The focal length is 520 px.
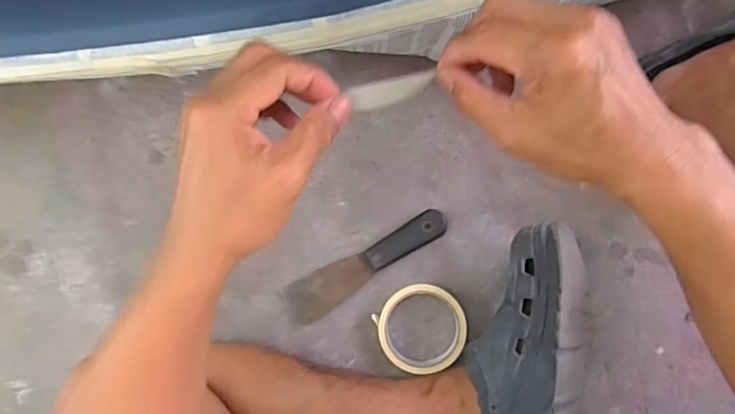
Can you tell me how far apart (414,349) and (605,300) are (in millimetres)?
216

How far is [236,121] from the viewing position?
0.264 meters

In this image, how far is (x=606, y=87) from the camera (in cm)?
25.8

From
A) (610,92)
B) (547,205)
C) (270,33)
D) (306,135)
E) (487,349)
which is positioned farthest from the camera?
(547,205)

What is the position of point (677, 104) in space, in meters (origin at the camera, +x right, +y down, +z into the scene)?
(0.307, -0.101, 0.511)

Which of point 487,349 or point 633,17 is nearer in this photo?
point 487,349

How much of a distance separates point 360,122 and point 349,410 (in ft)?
1.021

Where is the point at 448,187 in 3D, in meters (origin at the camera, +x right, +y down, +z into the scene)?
(0.092, -0.022, 0.589)

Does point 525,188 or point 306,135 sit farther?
point 525,188

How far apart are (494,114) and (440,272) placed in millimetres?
317

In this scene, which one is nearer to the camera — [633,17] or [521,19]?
[521,19]

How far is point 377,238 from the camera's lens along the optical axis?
582 millimetres

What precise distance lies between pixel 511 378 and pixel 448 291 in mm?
124

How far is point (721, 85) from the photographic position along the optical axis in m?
0.488

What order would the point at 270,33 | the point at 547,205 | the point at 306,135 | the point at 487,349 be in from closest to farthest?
the point at 306,135 < the point at 270,33 < the point at 487,349 < the point at 547,205

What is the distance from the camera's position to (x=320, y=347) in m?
0.586

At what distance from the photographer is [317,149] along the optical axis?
291mm

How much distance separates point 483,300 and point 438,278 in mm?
55

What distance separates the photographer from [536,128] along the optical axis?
275 millimetres

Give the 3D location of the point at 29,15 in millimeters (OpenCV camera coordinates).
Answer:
(-265, -151, 406)

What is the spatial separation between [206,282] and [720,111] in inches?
18.85

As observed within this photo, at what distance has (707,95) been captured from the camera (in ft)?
1.620

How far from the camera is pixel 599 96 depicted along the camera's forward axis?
25.7cm
